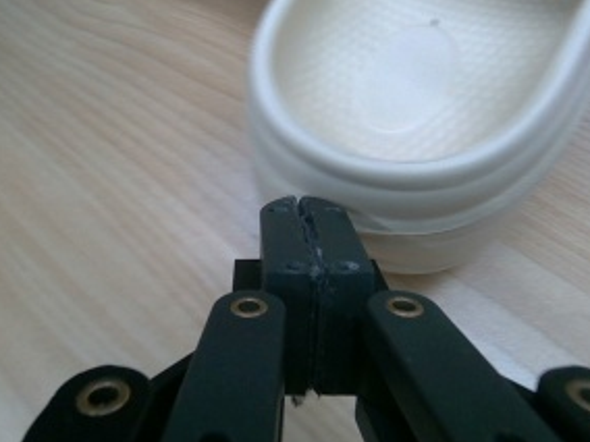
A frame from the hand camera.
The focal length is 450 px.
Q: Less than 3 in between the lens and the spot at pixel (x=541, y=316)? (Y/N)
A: N
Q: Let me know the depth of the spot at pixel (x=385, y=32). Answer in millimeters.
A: about 157 mm
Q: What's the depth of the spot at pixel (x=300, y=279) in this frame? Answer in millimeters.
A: about 79 mm
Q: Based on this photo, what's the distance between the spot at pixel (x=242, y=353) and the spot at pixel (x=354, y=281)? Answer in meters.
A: about 0.025 m
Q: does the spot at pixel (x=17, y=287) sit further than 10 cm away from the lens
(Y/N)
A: Y
